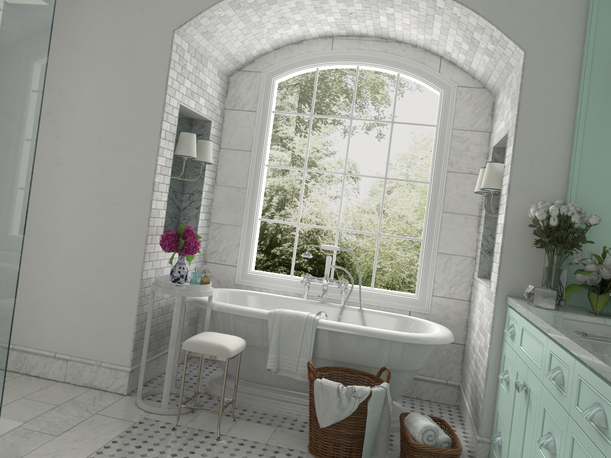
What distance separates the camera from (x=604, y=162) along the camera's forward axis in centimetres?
331

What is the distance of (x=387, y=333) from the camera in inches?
146

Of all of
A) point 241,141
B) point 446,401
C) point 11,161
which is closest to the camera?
point 11,161

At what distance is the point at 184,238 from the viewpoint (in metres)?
3.91

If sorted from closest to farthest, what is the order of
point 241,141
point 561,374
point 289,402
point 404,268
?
point 561,374 → point 289,402 → point 241,141 → point 404,268

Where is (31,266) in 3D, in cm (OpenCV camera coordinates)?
(-214, 46, 413)

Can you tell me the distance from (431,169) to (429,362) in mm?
1714

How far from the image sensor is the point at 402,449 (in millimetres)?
3342

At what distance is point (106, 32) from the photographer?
13.4 ft

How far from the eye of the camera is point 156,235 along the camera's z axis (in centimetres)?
408

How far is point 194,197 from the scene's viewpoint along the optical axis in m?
4.88

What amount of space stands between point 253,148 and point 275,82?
0.67 m

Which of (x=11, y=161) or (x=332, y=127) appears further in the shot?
(x=332, y=127)

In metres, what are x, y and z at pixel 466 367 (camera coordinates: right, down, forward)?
(1.33, 1.34, 4.39)

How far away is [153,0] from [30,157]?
6.02 feet

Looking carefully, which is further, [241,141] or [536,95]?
[241,141]

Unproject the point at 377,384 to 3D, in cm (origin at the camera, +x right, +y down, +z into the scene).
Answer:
(48, 119, 351)

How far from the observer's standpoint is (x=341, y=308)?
457cm

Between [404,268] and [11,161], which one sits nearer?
[11,161]

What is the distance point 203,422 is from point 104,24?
10.0ft

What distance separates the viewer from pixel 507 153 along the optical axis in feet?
12.0

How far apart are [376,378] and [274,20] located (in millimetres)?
2975

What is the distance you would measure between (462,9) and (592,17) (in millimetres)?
807
